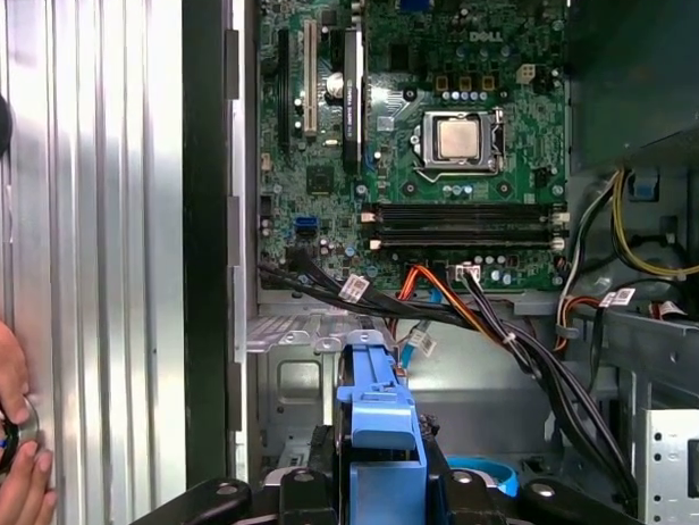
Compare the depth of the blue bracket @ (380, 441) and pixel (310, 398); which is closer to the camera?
blue bracket @ (380, 441)
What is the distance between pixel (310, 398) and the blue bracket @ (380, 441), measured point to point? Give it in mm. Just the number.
263
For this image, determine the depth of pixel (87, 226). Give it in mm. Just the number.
371
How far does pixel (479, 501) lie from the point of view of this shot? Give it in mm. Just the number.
96
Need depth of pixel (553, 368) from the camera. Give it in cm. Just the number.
28.7
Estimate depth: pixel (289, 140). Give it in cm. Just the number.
35.5
